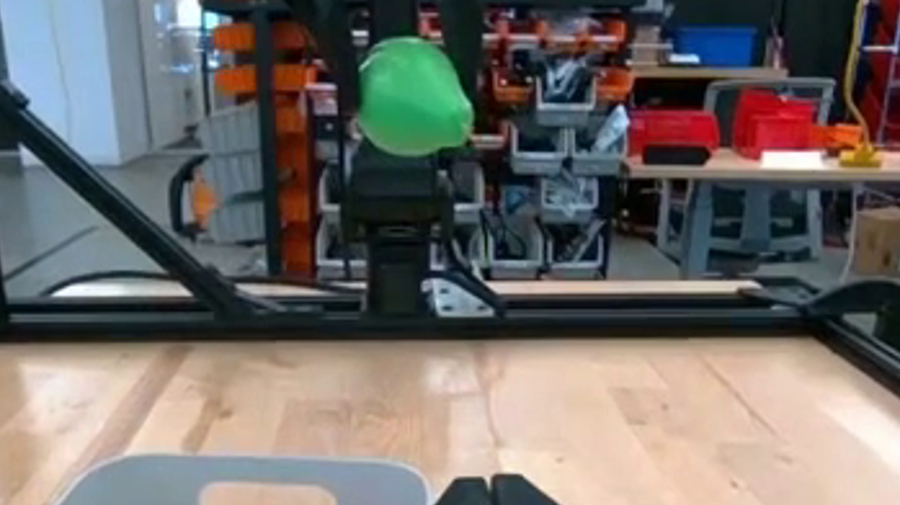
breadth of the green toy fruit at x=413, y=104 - 4.3 cm
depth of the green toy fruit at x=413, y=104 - 34.4 cm
